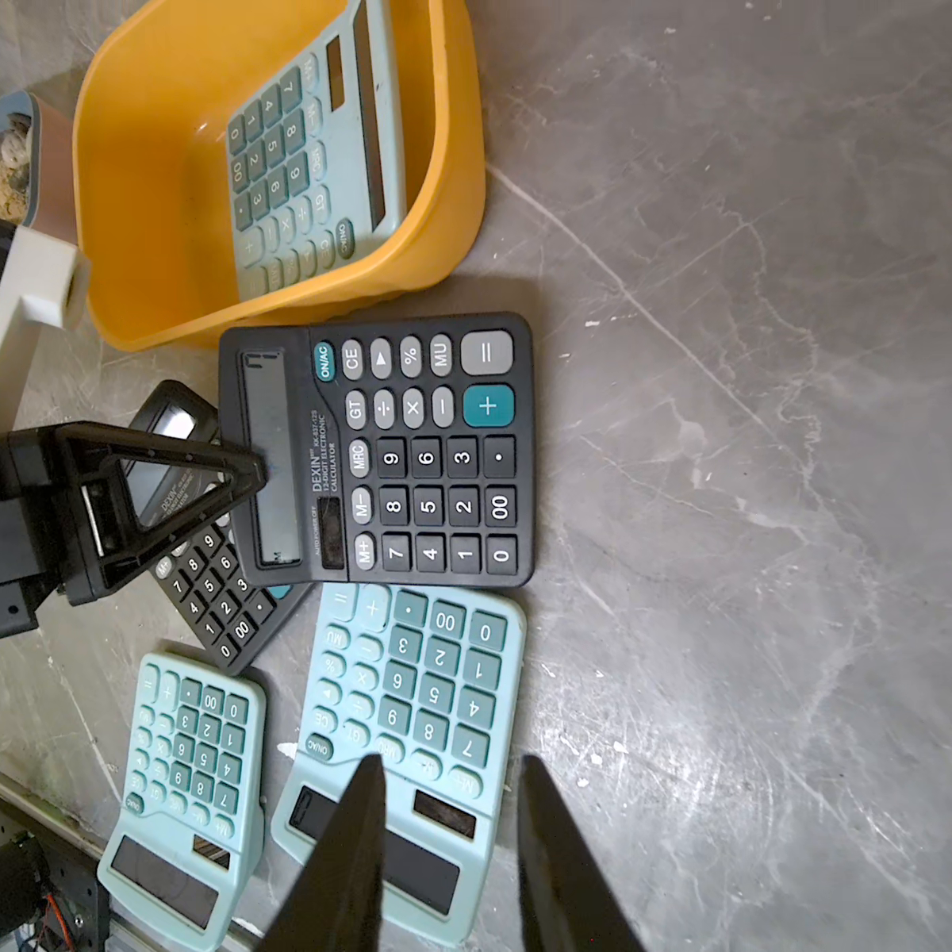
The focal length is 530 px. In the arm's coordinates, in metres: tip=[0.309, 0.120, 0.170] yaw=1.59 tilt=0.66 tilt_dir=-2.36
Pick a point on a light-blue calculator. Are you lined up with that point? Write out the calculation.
Light-blue calculator: pixel (416, 652)
Spot straight below the gripper: (618, 598)
Gap right in the image ≈ -0.095 m
Gap up in the image ≈ -0.033 m
Image right, in the arm's axes = (cos(yaw), sin(yaw)) = (cos(1.59), sin(1.59)) = (-0.019, 1.000)
Image up, in the arm's axes = (-sin(yaw), cos(yaw)) = (-1.000, -0.019)
Move = gap right × image right + gap up × image up = -0.095 × (-0.019, 1.000) + (-0.033) × (-1.000, -0.019) = (0.035, -0.094) m
New position = tip + move = (0.309, 0.120) + (0.035, -0.094) = (0.344, 0.026) m
Distance to move = √(0.035² + (-0.094)²) = 0.100 m
Lined up (within 0.02 m)? 0.100 ≥ 0.02, so no
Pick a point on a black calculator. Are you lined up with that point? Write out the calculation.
Black calculator: pixel (385, 414)
Spot straight below the gripper: (618, 598)
Gap right in the image ≈ -0.108 m
Gap up in the image ≈ 0.080 m
Image right, in the arm's axes = (cos(yaw), sin(yaw)) = (cos(1.59), sin(1.59)) = (-0.019, 1.000)
Image up, in the arm's axes = (-sin(yaw), cos(yaw)) = (-1.000, -0.019)
Move = gap right × image right + gap up × image up = -0.108 × (-0.019, 1.000) + 0.080 × (-1.000, -0.019) = (-0.078, -0.110) m
New position = tip + move = (0.309, 0.120) + (-0.078, -0.110) = (0.231, 0.010) m
Distance to move = √((-0.078)² + (-0.110)²) = 0.135 m
Lined up (within 0.02 m)? 0.135 ≥ 0.02, so no
